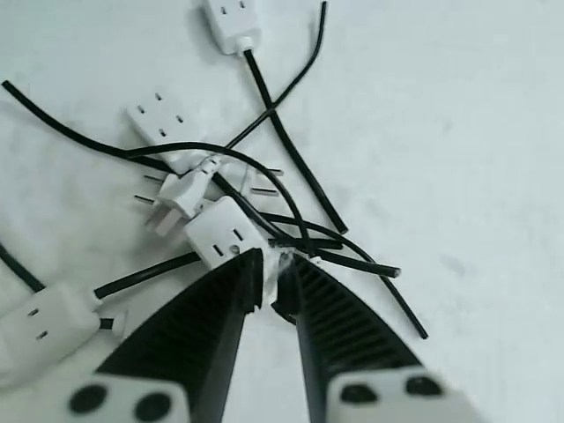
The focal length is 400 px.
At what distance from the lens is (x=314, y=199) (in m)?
0.228

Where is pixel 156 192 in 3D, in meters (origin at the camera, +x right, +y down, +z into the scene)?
(-0.078, -0.011, 0.232)

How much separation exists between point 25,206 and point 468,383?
25.8 centimetres

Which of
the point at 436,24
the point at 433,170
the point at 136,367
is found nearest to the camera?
the point at 136,367

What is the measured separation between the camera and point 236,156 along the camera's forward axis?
22.4 cm

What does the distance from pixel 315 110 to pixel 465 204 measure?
0.105 meters

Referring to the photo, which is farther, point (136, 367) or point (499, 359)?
point (499, 359)

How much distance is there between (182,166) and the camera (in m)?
0.217

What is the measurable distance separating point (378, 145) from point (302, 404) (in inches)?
5.83

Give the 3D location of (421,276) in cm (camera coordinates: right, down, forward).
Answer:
(7.0, 3.4, 21.3)

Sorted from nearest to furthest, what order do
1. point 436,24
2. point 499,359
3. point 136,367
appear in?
point 136,367, point 499,359, point 436,24

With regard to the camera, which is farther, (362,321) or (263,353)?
(263,353)

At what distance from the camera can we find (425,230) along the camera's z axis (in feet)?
0.724

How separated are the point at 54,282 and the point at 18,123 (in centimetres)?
10.8

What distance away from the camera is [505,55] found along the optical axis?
0.841 feet

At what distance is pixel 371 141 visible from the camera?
239 mm

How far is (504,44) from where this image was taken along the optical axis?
0.850 ft

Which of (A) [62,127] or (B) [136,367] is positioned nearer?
(B) [136,367]

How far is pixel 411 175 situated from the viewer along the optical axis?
9.11 inches

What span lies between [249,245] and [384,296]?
76 mm

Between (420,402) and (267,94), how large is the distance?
0.206 meters

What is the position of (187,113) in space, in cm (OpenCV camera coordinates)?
(-6.1, -5.9, 23.8)

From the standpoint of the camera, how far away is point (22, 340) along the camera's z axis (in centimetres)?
19.3
